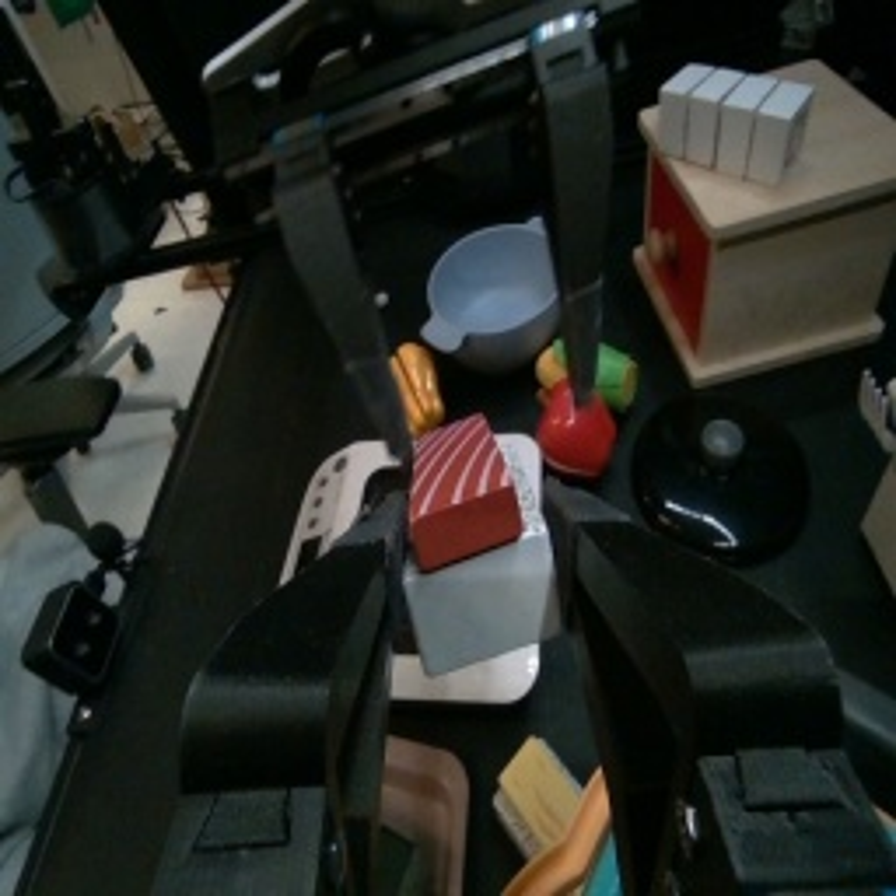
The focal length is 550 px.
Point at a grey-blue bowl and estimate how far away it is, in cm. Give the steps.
Pixel: (488, 299)
Edges: (475, 232), (500, 370)
Span in the image = √((500 - 475)² + (370 - 232)²) = 140 px
Physical span ≈ 11.6 cm
Distance from the camera = focal length × physical span / span in the image = 550 × 11.6 / 140 = 45.6 cm
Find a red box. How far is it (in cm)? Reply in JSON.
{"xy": [789, 229], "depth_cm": 36.5}
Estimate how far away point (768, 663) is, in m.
0.073
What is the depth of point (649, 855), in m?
0.098
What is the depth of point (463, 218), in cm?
62.5
